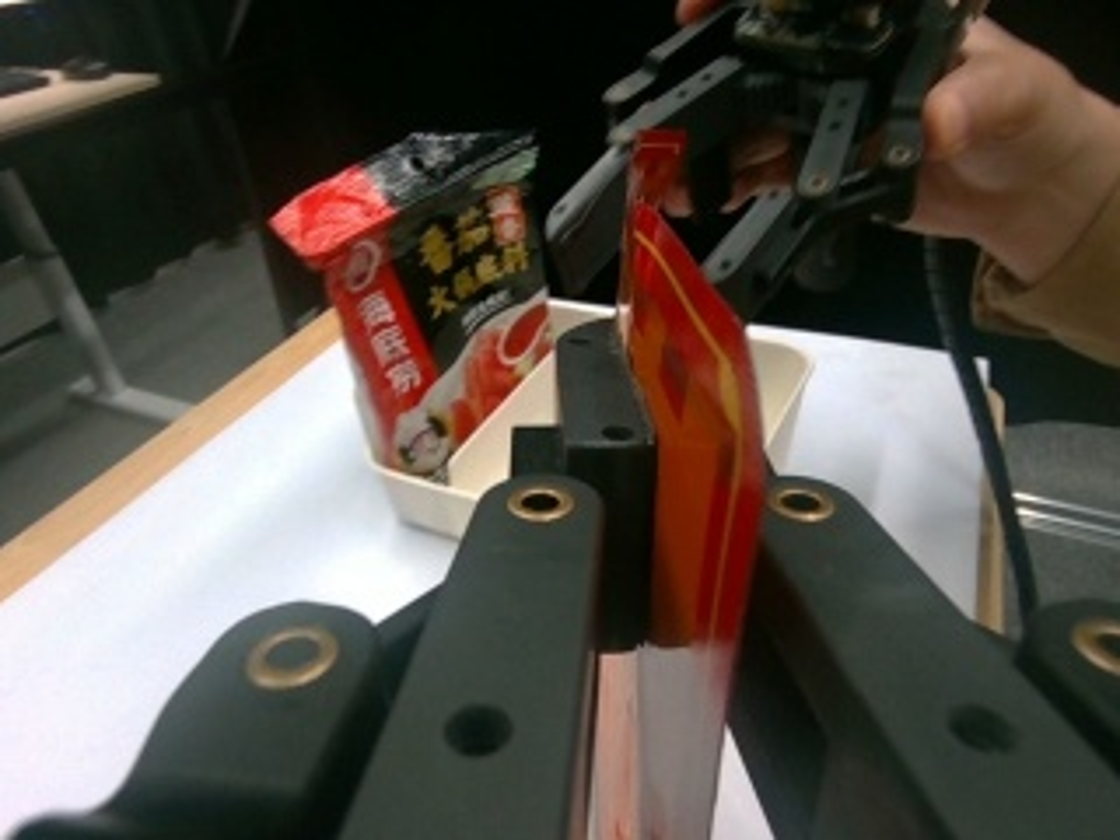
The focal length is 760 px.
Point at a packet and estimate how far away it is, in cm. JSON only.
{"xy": [411, 229], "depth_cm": 39.4}
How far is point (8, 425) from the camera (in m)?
1.812
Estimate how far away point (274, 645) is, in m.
0.060
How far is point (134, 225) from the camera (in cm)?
228.2
